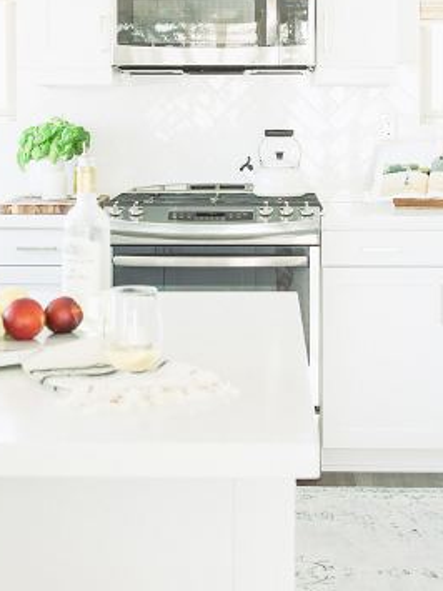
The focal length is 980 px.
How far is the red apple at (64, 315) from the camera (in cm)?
149.7
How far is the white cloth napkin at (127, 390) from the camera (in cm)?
127.5
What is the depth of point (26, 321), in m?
1.45
